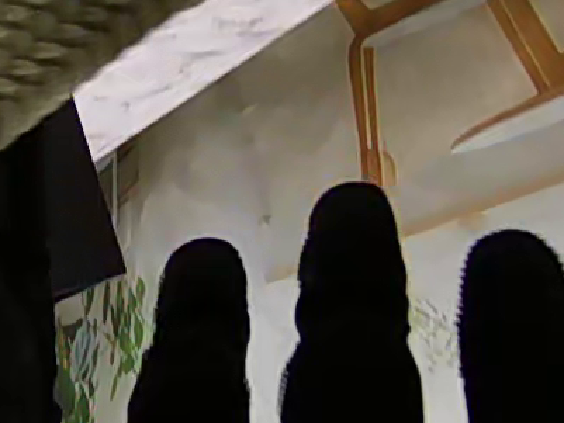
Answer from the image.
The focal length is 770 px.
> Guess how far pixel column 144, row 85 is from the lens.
60.4 cm from the camera.
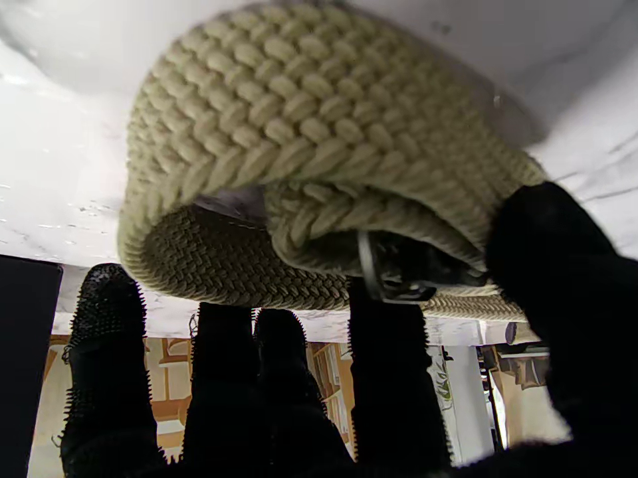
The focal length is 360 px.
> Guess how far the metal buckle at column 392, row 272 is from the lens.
8.7 cm from the camera.
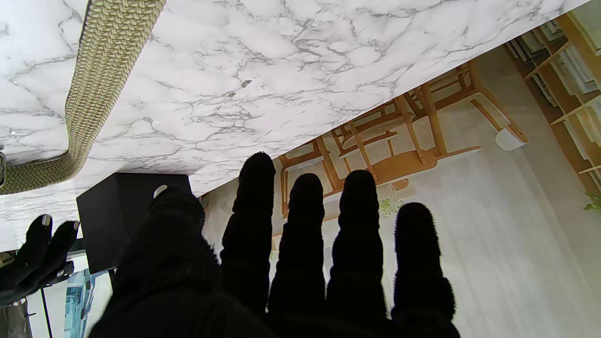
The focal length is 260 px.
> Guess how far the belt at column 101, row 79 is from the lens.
20.1 cm from the camera.
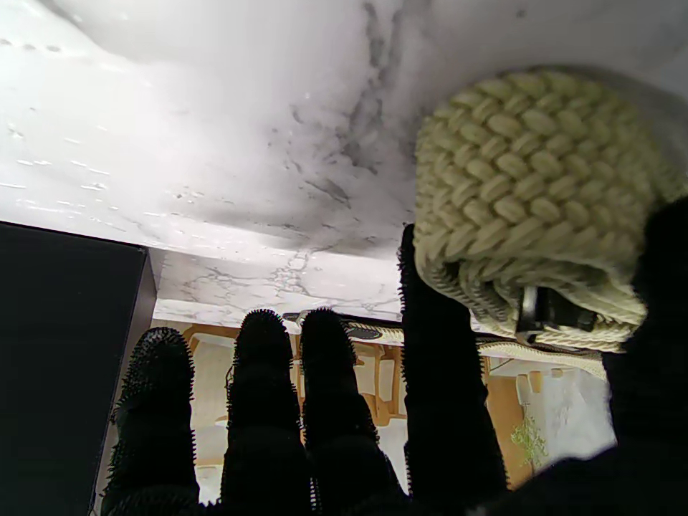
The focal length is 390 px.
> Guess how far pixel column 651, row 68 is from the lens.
6.5 cm from the camera.
